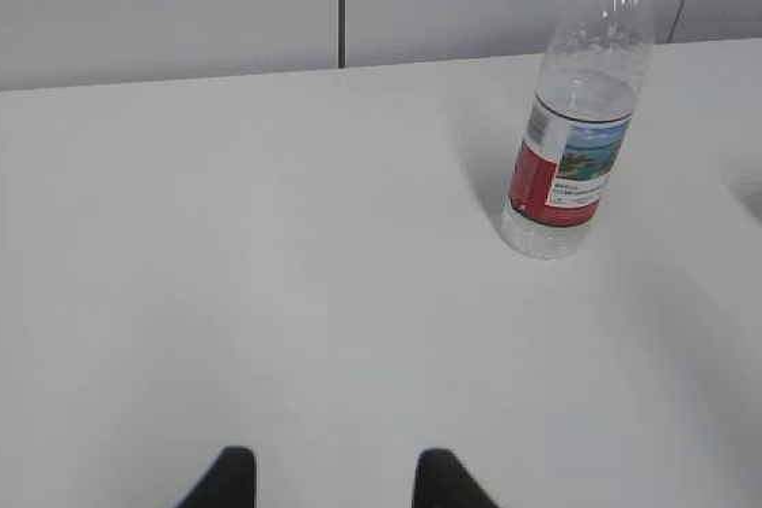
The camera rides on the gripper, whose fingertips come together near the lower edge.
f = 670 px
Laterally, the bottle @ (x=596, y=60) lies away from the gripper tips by 155 mm right.
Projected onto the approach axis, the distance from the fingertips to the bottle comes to 328 mm.
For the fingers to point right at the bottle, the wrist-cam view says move up.
